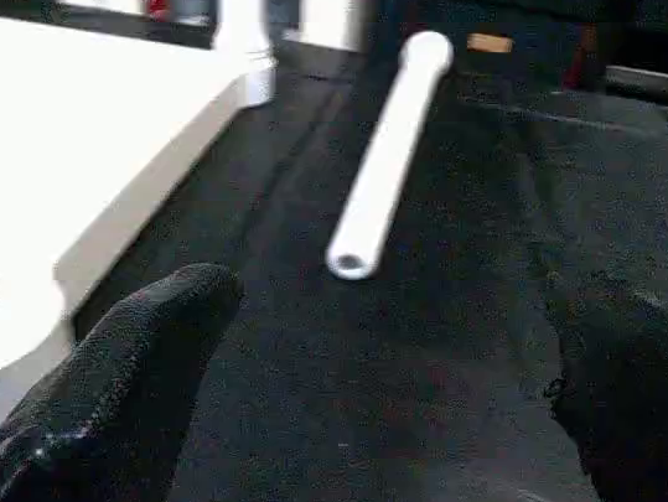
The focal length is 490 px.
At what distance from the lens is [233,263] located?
31.3cm

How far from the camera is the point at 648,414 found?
0.069 metres

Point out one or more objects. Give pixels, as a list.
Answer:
- loose leg (386, 165)

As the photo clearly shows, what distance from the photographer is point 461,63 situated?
29.09 inches

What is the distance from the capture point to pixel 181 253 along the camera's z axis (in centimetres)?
31.7
